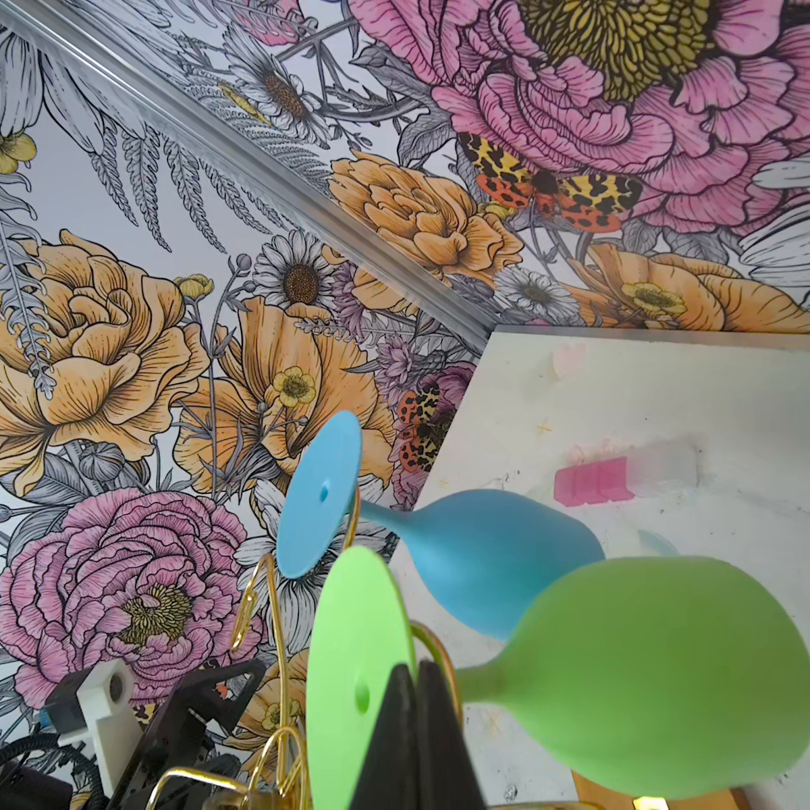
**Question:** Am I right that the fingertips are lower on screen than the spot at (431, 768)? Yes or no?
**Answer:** no

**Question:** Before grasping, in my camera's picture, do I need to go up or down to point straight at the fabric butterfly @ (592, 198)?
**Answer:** up

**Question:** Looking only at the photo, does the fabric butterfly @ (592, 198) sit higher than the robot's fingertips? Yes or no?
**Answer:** yes

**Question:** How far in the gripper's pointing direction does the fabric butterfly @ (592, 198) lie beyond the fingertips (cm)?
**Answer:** 36.0 cm

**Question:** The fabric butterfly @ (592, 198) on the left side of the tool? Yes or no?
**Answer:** no

